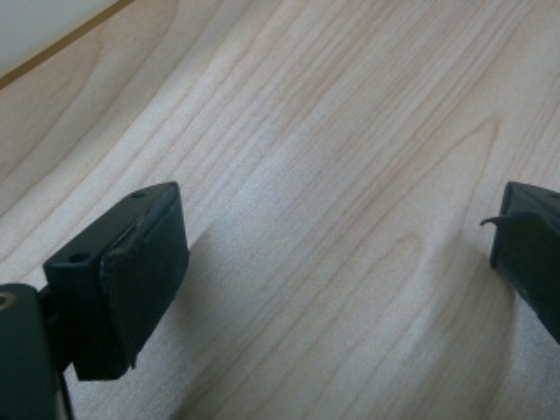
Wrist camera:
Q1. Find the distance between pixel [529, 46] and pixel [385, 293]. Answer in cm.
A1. ~10.4 centimetres.

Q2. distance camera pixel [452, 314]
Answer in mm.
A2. ~92 millimetres.

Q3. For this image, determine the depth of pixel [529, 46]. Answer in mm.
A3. ~126 millimetres.

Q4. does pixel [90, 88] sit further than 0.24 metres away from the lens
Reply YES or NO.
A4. NO.

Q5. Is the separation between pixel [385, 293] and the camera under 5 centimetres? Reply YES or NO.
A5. NO.

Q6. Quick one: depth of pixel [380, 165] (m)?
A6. ~0.111 metres.

